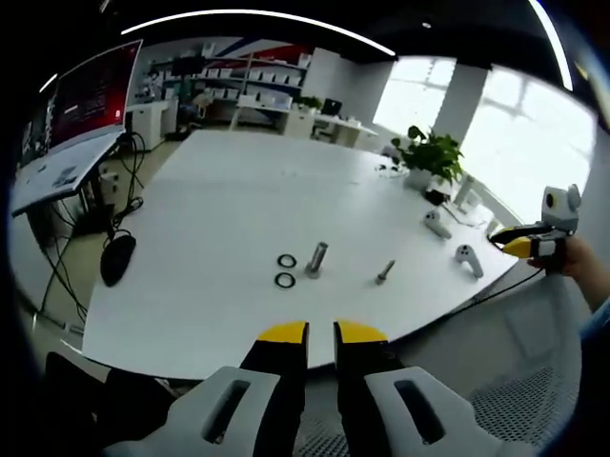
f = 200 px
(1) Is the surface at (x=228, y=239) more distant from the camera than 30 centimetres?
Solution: Yes.
